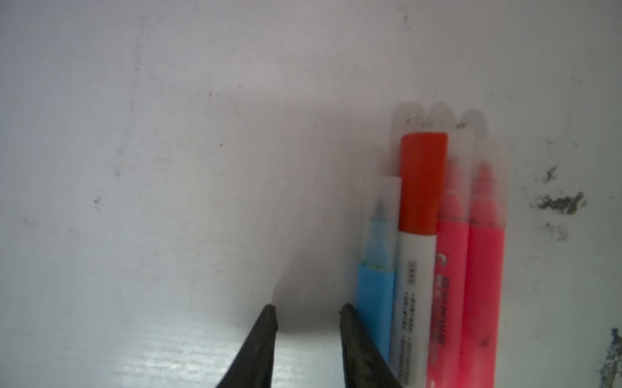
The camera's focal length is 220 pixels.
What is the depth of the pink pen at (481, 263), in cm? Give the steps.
Physical size ≈ 1.5 cm
Opposite edges: (467, 262), (502, 265)
Size in the image = √((502 - 467)² + (265 - 262)²) = 35 px
Distance from the camera = focal length · physical size / size in the image = 220 · 1.5 / 35 = 9.4 cm
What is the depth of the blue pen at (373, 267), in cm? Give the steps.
Physical size ≈ 1.5 cm
Opposite edges: (358, 266), (394, 269)
Size in the image = √((394 - 358)² + (269 - 266)²) = 36 px
Distance from the camera = focal length · physical size / size in the image = 220 · 1.5 / 36 = 9.2 cm
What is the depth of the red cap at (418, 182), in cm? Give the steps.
Physical size ≈ 1.6 cm
Opposite edges: (402, 182), (443, 184)
Size in the image = √((443 - 402)² + (184 - 182)²) = 41 px
Distance from the camera = focal length · physical size / size in the image = 220 · 1.6 / 41 = 8.6 cm
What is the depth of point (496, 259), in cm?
9.2
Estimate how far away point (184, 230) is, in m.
0.09
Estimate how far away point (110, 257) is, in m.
0.09
